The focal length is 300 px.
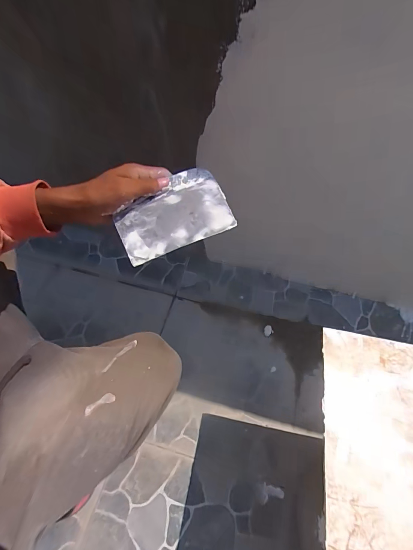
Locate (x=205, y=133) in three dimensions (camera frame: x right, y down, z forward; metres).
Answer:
(-0.003, -0.283, 0.602)

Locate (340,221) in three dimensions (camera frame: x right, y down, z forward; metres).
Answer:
(0.344, -0.137, 0.774)

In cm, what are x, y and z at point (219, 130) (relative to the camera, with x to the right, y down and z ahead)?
(2.5, -28.3, 58.9)

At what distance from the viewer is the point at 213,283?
0.919m

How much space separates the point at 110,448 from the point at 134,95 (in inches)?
24.63

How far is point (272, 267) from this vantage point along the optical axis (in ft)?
2.979

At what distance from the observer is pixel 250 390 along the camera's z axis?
76.8 centimetres

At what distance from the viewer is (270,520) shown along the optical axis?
2.089 ft

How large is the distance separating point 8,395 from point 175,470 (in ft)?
1.355

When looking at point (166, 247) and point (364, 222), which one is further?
point (364, 222)

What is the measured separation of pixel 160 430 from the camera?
708mm

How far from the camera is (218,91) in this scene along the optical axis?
20.41 inches

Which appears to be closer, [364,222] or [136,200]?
[136,200]

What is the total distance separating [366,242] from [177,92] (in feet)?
1.922

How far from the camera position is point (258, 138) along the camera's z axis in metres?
0.599

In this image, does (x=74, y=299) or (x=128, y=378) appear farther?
(x=74, y=299)

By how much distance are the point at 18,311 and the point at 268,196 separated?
0.571m

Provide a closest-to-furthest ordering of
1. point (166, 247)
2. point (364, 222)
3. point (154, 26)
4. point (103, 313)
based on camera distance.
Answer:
point (166, 247) → point (154, 26) → point (364, 222) → point (103, 313)

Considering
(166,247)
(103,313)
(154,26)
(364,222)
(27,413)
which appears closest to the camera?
(166,247)

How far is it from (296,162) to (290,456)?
664 mm

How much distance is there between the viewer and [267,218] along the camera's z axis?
79.0cm

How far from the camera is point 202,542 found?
2.012 ft

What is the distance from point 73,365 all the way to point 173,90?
510 millimetres
